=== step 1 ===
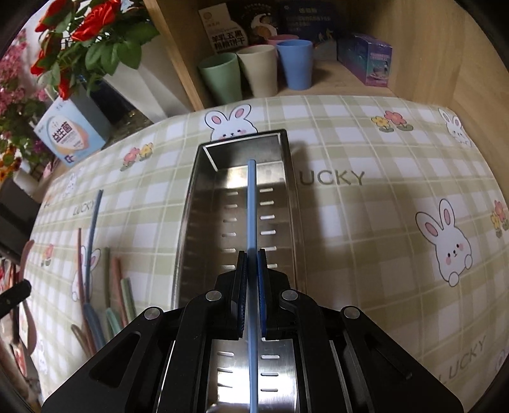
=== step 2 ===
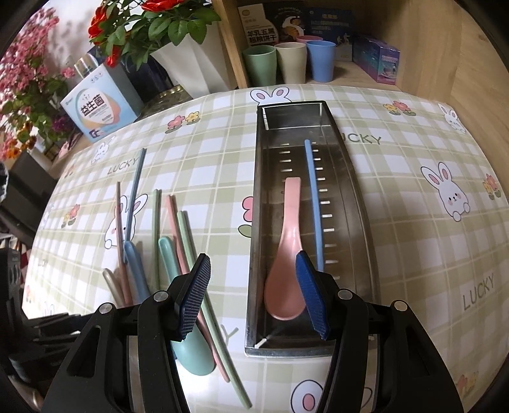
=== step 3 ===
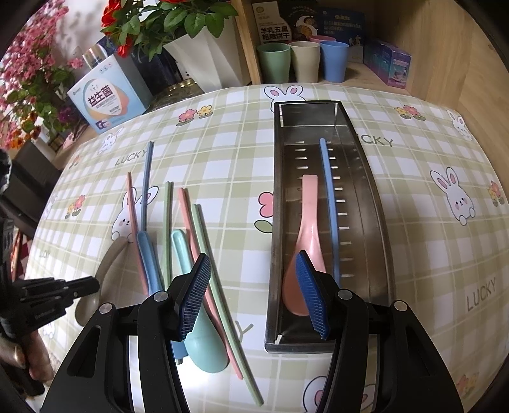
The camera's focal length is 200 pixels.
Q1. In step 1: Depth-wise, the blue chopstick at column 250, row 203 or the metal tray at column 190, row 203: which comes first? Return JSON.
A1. {"result": "blue chopstick"}

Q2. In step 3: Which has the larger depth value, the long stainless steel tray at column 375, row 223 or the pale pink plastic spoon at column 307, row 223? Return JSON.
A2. {"result": "pale pink plastic spoon"}

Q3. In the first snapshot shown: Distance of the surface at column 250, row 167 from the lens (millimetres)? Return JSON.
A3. {"result_mm": 149}

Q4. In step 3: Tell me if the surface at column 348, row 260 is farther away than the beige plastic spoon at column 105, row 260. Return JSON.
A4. {"result": false}

